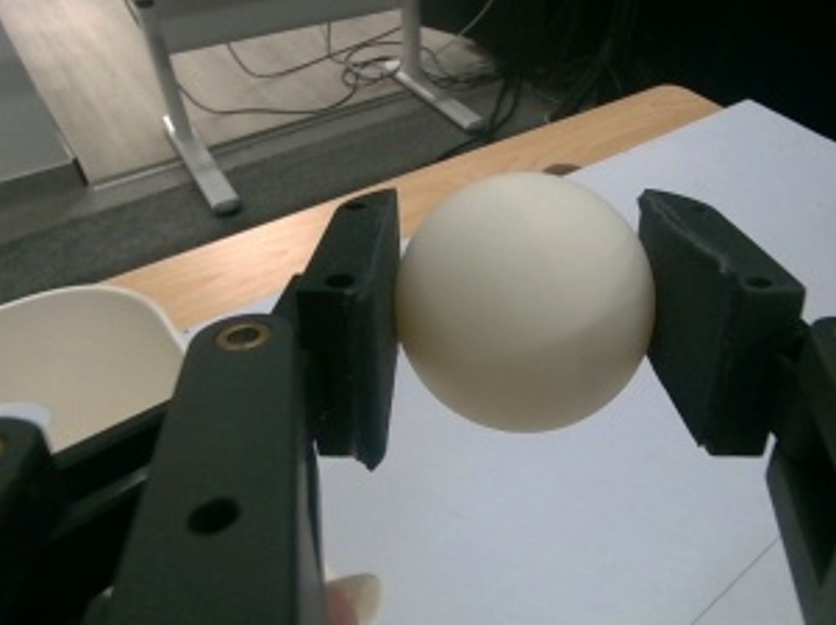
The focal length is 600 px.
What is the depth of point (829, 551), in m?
0.069
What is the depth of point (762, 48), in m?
1.340
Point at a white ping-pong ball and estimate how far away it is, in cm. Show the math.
Pixel: (523, 293)
Endpoints: (409, 360), (640, 244)
Apparent size = √((640 − 409)² + (360 − 244)²) = 258 px
Physical size ≈ 4.5 cm
Distance from the camera = focal length × physical size / apparent size = 600 × 4.5 / 258 = 10.5 cm
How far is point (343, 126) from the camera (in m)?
1.847
